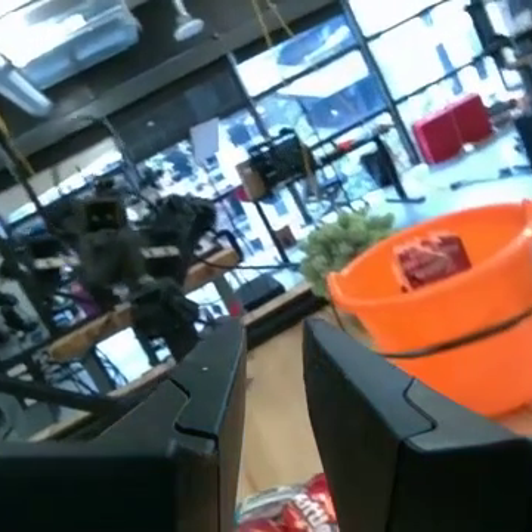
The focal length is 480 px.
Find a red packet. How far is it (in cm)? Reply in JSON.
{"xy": [430, 257], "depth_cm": 46.0}
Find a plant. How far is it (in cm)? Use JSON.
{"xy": [339, 241], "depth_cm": 61.9}
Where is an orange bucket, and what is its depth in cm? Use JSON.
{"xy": [460, 331], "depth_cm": 32.8}
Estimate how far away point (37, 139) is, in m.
4.116
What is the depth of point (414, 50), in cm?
418.0
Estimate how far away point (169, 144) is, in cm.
415.1
